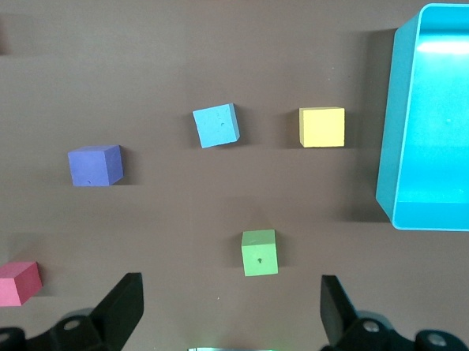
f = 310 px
side-to-side offset of the light-blue block at (216, 121) from fingertips Answer: 4.6 cm to the left
Suppose you drive the end effector forward by 70 cm. Would you still come up short of the light-blue block at (216, 121)? Answer: no
